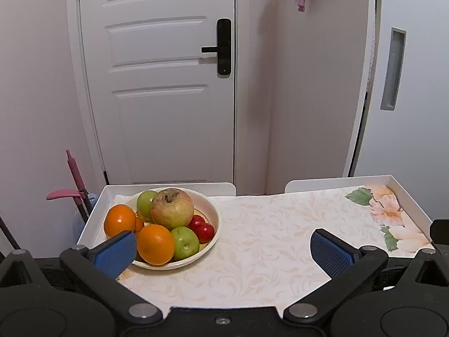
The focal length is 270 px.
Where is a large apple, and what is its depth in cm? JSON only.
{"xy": [171, 208], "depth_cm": 41.9}
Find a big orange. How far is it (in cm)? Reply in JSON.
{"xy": [155, 241], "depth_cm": 35.4}
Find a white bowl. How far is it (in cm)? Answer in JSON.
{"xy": [203, 203], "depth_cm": 51.1}
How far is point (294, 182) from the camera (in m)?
0.557
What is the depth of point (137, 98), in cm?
130.1
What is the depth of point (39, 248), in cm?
87.0
